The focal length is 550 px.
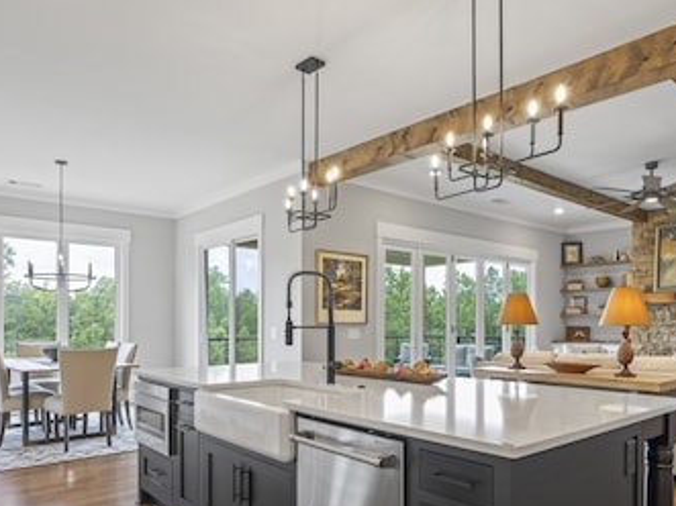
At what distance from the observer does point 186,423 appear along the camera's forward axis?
2.99 metres

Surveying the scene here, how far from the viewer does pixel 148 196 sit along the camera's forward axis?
743 cm

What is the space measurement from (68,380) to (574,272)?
7.96 m

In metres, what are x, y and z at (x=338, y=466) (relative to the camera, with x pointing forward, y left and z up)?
(1.90, -0.01, -0.77)

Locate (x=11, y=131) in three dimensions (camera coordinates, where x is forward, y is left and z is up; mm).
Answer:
(5075, 2765, 998)

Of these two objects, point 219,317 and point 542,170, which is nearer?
point 542,170

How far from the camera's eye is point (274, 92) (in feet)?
13.4

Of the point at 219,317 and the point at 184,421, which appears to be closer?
the point at 184,421

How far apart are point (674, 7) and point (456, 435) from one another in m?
2.61

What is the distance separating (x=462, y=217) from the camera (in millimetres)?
7627

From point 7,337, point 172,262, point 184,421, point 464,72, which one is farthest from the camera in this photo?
point 172,262

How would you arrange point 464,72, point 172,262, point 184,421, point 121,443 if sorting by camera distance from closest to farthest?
1. point 184,421
2. point 464,72
3. point 121,443
4. point 172,262

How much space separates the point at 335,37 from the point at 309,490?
2.46 meters

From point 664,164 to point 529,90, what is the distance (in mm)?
2890

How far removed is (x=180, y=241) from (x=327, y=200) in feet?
10.5

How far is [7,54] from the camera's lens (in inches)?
143

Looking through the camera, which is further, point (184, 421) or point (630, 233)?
point (630, 233)

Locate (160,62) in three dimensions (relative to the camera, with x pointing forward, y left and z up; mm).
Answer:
(3667, 1082, 1160)

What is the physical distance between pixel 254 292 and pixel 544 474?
539 centimetres

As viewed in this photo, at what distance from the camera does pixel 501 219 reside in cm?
828

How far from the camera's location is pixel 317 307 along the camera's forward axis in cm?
586

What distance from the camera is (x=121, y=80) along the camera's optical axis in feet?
13.0

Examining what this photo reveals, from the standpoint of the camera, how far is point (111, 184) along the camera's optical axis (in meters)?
6.81
